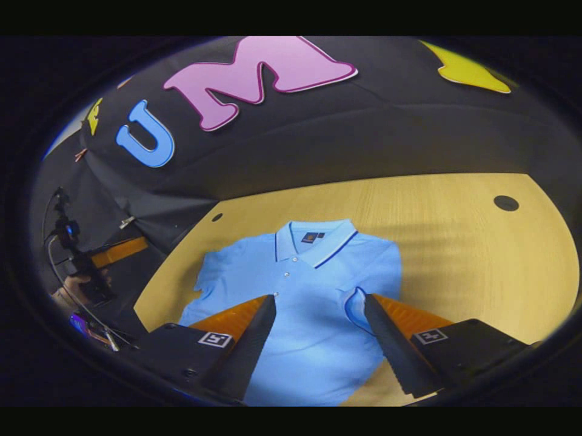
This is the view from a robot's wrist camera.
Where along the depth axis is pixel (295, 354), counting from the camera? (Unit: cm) ~21.9 centimetres
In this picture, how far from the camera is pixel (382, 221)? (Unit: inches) ~13.6 inches
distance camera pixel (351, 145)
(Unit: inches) ~15.7 inches
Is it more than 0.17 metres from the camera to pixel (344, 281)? yes
